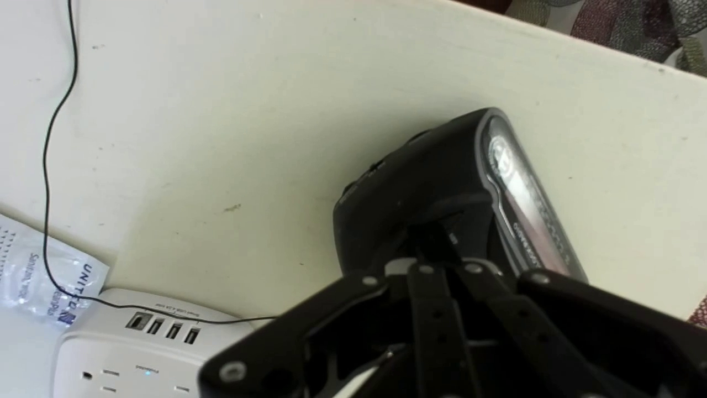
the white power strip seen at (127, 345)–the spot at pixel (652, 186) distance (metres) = 0.29
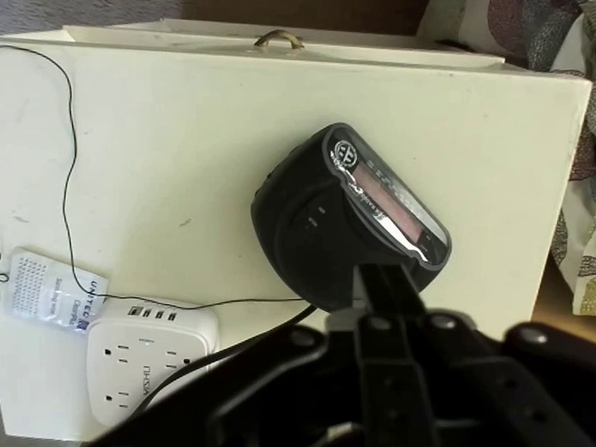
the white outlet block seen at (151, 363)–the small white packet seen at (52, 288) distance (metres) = 0.10
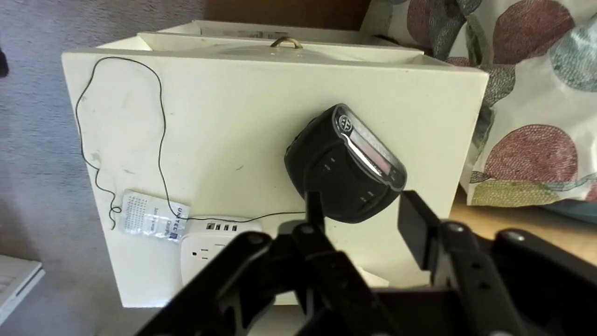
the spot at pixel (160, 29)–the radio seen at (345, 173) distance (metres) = 0.85
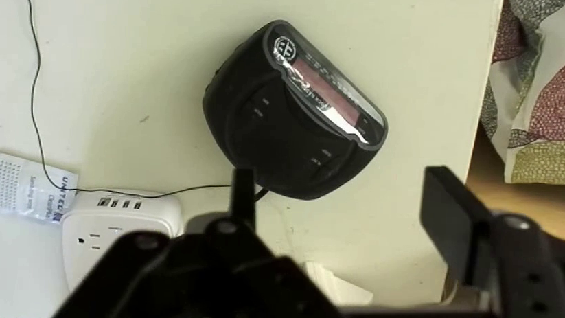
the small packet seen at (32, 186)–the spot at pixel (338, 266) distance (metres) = 0.30
